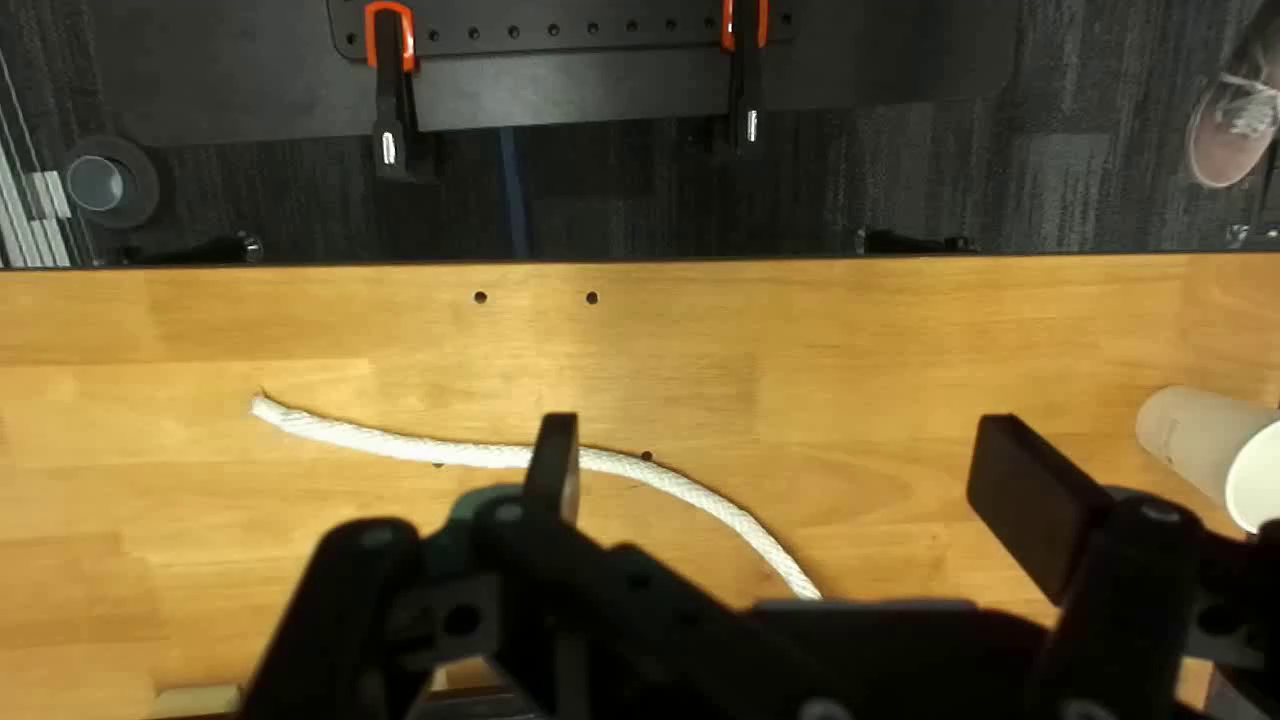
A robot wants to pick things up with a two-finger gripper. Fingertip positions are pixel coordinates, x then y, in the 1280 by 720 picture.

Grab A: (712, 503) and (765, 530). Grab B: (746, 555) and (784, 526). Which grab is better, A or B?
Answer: B

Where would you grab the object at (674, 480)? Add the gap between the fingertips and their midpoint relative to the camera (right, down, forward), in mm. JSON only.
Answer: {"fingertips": [[702, 518], [728, 483]], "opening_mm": 36, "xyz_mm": [57, 109, 582]}

